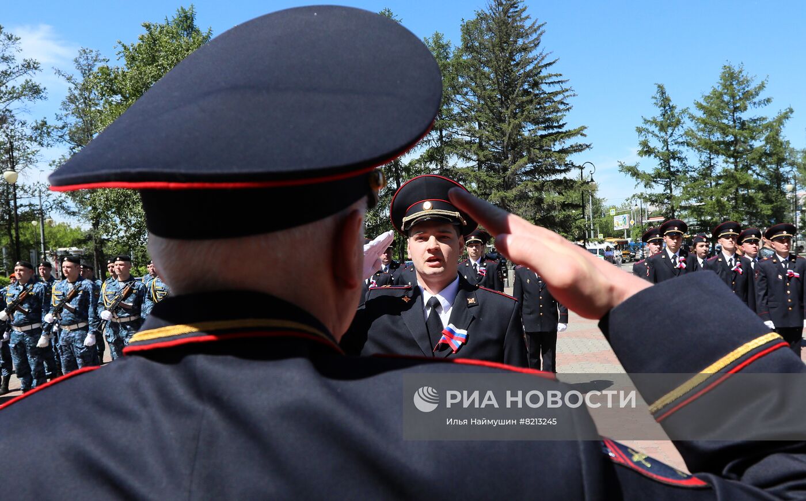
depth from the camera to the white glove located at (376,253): 2.25 meters
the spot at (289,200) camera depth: 1.14 meters
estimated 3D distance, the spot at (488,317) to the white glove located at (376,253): 0.75 meters
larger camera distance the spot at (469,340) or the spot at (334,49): The spot at (469,340)
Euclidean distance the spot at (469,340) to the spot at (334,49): 1.74 meters
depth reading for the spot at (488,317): 2.88 meters
